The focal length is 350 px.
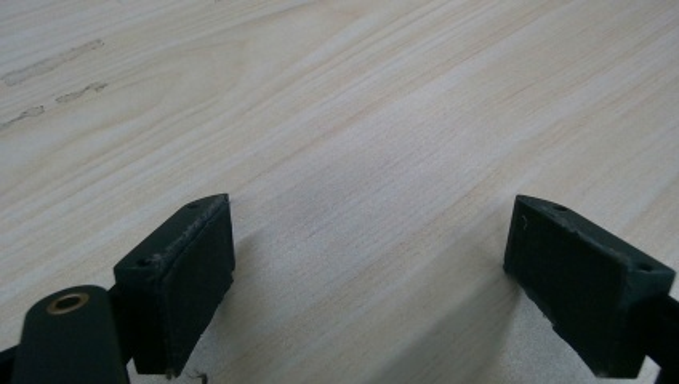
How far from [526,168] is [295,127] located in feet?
0.277

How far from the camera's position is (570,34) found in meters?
0.154

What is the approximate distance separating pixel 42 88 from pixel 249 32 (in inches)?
3.42

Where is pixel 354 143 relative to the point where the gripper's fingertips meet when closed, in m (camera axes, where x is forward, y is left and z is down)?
(0.014, 0.005, -0.024)

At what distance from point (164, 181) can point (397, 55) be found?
0.347ft

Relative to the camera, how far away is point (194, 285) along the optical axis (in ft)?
0.233

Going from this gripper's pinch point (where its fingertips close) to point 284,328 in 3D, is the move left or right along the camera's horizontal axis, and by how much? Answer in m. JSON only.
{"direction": "left", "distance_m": 0.026}

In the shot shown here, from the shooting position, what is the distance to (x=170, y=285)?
0.062 m

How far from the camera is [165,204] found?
0.116 metres

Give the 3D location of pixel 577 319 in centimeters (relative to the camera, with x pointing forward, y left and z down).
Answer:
(7.0, -4.9, 2.6)

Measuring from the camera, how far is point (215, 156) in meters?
0.124

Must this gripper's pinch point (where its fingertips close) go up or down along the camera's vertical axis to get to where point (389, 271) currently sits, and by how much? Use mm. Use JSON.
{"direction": "down", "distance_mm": 18}

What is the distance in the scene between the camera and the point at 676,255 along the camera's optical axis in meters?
0.108

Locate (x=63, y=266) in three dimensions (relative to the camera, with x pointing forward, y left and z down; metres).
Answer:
(0.106, 0.085, 0.023)

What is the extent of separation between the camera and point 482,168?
0.122 meters

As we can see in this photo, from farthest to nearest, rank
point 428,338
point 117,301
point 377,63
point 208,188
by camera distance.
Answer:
point 377,63, point 208,188, point 428,338, point 117,301

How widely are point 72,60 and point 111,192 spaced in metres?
0.074

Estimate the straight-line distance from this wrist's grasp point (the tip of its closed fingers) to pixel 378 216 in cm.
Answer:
0.3

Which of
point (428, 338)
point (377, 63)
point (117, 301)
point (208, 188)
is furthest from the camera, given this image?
point (377, 63)

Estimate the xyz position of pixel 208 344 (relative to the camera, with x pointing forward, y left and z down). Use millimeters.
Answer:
(96, 36, 43)

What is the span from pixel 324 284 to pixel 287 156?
0.047 meters

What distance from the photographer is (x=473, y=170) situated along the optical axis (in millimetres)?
122

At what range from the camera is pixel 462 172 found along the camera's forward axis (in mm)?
121

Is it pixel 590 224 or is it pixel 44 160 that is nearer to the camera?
pixel 590 224

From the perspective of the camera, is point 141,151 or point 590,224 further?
point 141,151

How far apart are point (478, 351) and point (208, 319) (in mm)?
72

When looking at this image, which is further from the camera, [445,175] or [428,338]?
[445,175]
